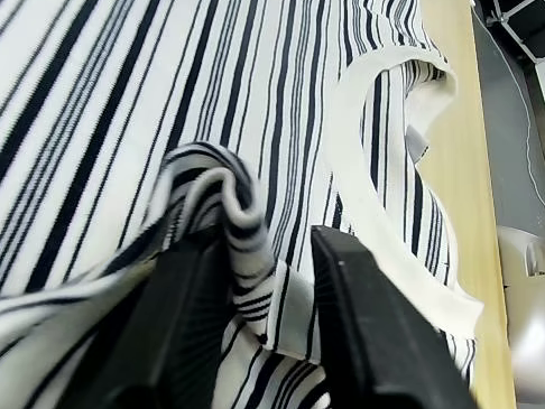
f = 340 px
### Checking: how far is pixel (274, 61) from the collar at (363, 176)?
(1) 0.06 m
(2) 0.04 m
1

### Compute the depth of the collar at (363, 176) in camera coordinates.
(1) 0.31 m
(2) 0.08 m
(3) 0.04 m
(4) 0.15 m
4

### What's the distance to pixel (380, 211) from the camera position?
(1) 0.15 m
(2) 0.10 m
1

